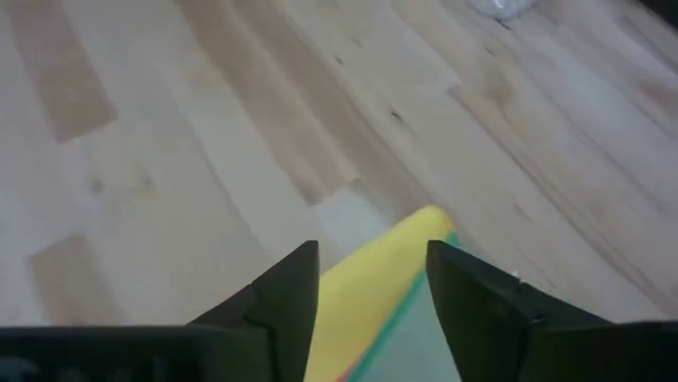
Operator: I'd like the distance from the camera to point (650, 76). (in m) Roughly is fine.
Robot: 0.31 metres
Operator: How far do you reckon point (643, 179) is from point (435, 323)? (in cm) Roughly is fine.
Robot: 21 centimetres
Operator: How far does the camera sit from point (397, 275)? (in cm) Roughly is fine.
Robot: 22 centimetres
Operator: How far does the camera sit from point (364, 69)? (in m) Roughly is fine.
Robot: 0.30 metres
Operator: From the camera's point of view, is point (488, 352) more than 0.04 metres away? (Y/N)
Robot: Y
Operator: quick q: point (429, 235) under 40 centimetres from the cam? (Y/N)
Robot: Y
